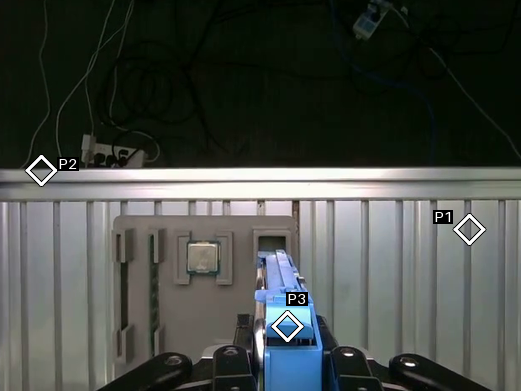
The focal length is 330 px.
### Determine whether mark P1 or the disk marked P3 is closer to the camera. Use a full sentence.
Mark P1 and the disk marked P3 differ in depth, and the closer of them is the disk marked P3.

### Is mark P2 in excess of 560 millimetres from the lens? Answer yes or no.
No.

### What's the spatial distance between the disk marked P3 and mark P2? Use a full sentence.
The distance separating the disk marked P3 and mark P2 is roughly 384 millimetres.

